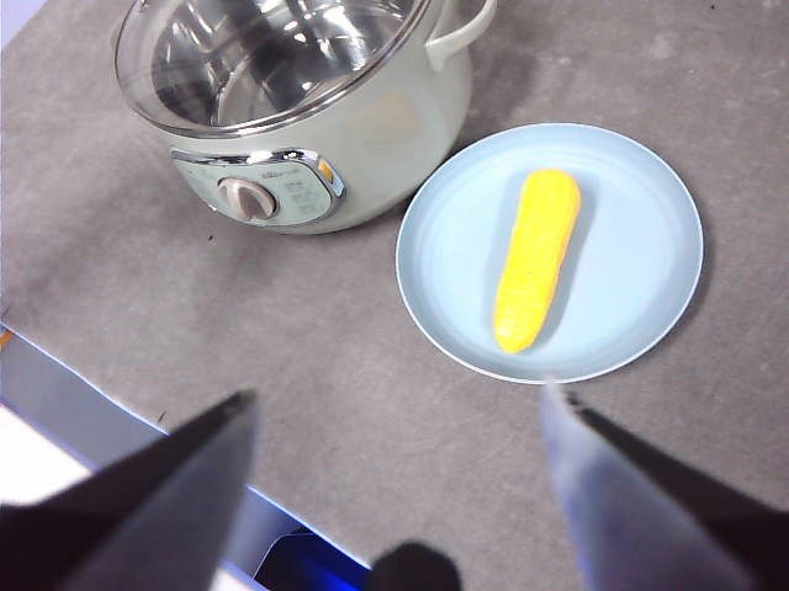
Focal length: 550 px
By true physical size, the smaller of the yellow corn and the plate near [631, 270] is the yellow corn.
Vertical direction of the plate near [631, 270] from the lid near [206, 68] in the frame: down
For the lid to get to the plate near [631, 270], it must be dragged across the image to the right.
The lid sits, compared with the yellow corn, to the left in the photo.
